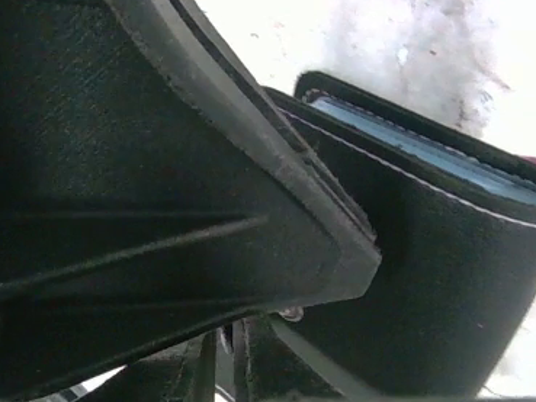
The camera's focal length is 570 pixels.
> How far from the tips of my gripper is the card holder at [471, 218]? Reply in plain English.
The separation between the fingertips and the card holder at [471, 218] measures 6.6 cm.
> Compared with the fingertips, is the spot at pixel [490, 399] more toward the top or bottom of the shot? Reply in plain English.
The spot at pixel [490, 399] is closer to the bottom edge than the fingertips.
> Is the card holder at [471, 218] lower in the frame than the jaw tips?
No.
